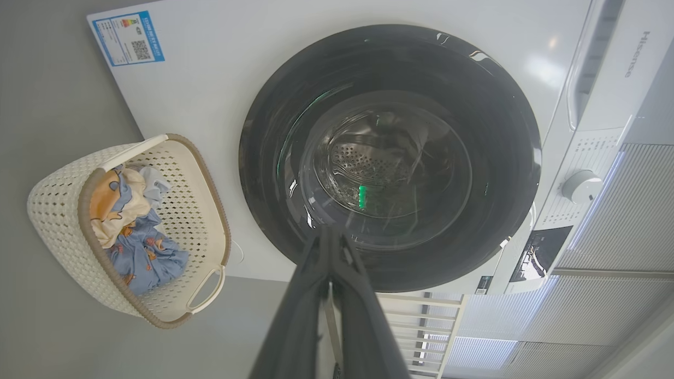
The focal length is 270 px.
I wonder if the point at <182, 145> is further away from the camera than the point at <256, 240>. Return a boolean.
false
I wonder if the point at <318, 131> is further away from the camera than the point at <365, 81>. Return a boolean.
true
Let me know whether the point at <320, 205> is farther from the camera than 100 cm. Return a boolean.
false
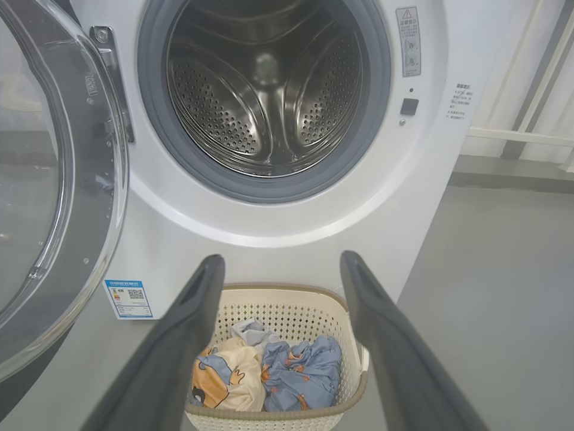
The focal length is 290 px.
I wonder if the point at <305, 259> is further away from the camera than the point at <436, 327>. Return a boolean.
false
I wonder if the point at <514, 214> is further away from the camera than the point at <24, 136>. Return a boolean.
true
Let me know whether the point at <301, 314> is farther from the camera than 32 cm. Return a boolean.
true
